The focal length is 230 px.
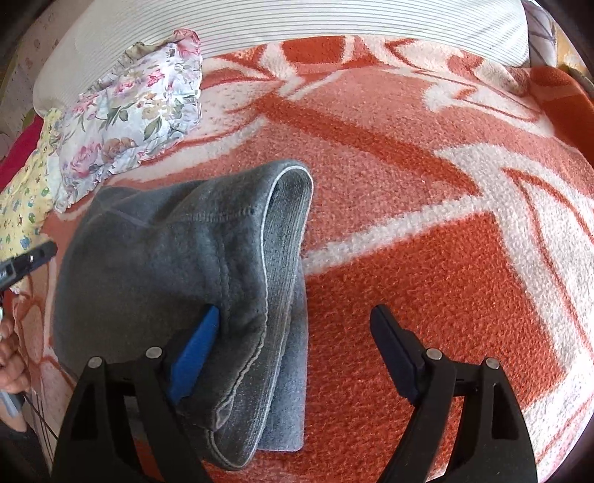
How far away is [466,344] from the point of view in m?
0.103

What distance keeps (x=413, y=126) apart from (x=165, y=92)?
1.283 ft

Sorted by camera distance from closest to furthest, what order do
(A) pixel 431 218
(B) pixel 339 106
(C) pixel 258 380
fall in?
1. (C) pixel 258 380
2. (A) pixel 431 218
3. (B) pixel 339 106

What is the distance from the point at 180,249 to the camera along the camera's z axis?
4.77 inches

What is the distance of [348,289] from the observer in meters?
0.145

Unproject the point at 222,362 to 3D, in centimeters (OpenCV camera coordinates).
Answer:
(-3.6, 5.9, 10.0)

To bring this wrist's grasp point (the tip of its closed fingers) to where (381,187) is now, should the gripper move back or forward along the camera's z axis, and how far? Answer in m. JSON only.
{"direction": "forward", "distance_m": 0.045}

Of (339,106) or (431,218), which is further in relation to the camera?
(339,106)

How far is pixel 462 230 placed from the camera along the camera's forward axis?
14.3 cm

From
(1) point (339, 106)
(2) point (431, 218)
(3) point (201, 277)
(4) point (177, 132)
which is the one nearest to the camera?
(3) point (201, 277)

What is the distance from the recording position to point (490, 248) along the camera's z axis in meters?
0.131

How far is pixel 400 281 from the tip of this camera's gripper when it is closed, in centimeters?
7.1

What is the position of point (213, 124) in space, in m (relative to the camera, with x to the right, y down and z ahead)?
(-0.123, -0.182, 0.297)

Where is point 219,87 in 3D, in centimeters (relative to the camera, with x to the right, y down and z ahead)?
(-14.7, -30.7, 35.2)

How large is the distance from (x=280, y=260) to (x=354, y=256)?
0.059 m

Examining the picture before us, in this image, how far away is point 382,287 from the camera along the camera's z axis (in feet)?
0.458

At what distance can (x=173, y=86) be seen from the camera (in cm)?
29.8

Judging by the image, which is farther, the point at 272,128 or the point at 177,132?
the point at 177,132

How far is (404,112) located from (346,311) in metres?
0.229

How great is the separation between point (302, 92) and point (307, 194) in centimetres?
22.7

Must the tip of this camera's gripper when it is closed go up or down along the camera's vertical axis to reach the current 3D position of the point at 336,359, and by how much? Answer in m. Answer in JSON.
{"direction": "down", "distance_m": 0.031}

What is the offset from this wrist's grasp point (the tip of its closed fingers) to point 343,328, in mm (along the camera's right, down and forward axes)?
(29, 15, 3)

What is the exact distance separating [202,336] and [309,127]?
9.00 inches

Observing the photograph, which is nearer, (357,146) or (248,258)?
(248,258)

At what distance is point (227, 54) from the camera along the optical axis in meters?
0.310

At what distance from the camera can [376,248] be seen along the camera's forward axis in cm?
15.5

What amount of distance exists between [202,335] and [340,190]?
0.148m
